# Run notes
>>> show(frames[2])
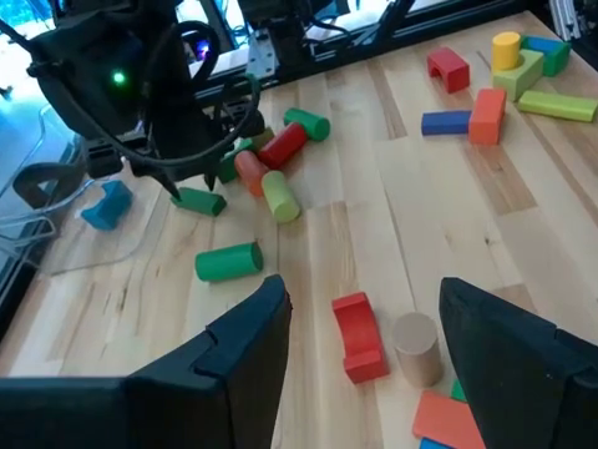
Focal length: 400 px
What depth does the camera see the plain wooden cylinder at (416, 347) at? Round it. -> Approximately 25 centimetres.
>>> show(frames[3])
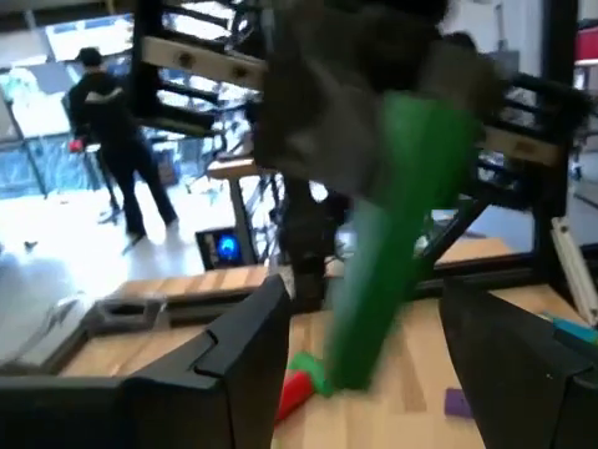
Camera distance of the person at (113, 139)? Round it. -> The depth is 333 centimetres.
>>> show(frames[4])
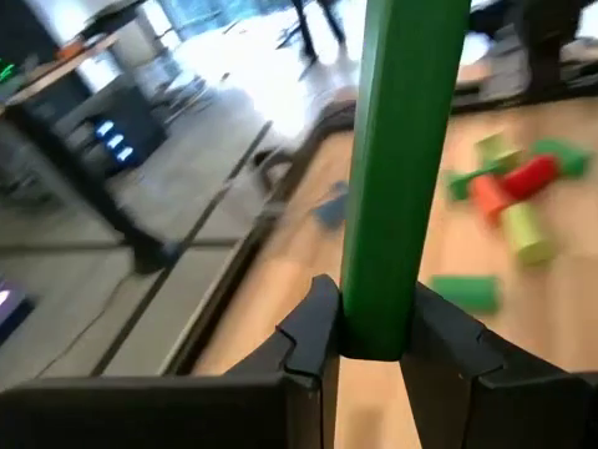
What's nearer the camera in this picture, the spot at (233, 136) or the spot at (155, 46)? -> It's the spot at (233, 136).
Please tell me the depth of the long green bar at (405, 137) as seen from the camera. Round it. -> Roughly 7 centimetres.
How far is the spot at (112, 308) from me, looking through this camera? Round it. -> Estimated at 220 centimetres.
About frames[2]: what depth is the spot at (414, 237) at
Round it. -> It's about 38 centimetres away.
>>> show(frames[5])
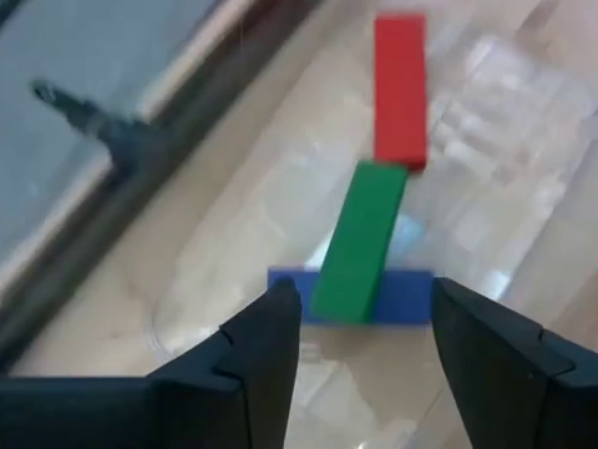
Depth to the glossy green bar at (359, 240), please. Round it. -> It's 17 centimetres away.
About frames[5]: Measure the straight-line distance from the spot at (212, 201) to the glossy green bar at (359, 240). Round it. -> Just about 9 centimetres.
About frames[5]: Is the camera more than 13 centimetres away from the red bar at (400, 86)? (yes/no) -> yes
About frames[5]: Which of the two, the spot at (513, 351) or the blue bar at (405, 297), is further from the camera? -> My answer is the blue bar at (405, 297).
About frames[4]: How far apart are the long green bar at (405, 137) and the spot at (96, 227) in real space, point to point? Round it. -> My estimate is 333 centimetres.
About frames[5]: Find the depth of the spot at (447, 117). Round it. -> The camera is 20 centimetres from the spot at (447, 117).
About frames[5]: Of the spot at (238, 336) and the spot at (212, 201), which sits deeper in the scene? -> The spot at (212, 201) is further.
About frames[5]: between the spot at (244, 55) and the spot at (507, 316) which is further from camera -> The spot at (244, 55) is the more distant one.
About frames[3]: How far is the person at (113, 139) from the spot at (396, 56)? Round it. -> My estimate is 358 centimetres.
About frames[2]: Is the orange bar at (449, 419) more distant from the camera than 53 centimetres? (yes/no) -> no
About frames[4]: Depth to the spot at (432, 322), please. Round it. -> I'd estimate 8 centimetres.
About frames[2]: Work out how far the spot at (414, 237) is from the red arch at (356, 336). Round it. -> 11 centimetres
